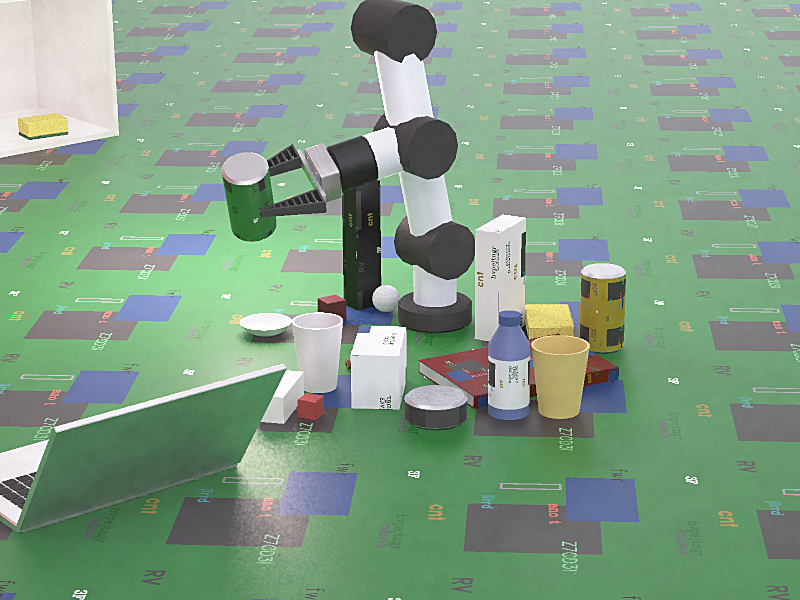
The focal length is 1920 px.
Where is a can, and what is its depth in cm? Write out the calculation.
Position in the image: (603, 307)
Endpoints: (601, 353), (603, 263)
Apparent size = sqrt((603 - 601)^2 + (353 - 263)^2) = 90 px
True size: about 13.3 cm
Distance from the camera = focal length * true size / apparent size = 1920 * 13.3 / 90 = 283.7 cm
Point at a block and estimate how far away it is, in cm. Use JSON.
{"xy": [332, 306], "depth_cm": 297.3}
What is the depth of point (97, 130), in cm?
415.7
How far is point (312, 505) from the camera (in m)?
2.34
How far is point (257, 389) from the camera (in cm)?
232.1
